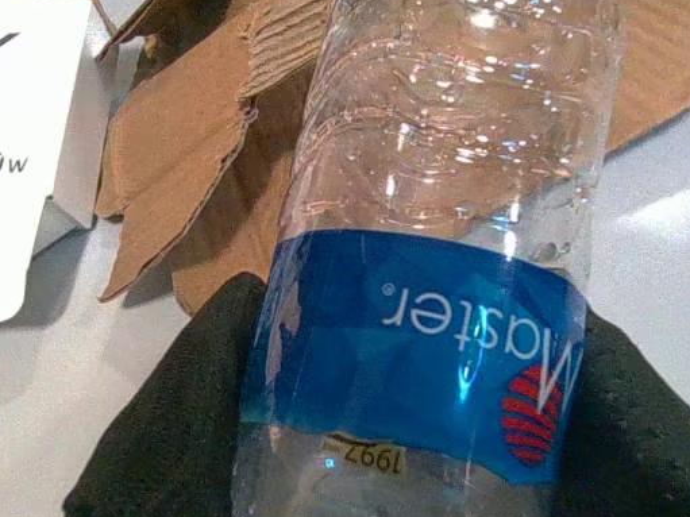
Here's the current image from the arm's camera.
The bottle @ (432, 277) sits 0.07 meters from the camera.
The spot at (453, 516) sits 0.07 meters from the camera.
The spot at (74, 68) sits 0.16 meters from the camera.
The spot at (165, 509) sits 0.06 meters from the camera.
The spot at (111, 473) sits 0.06 meters from the camera.
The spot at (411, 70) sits 0.09 meters from the camera.
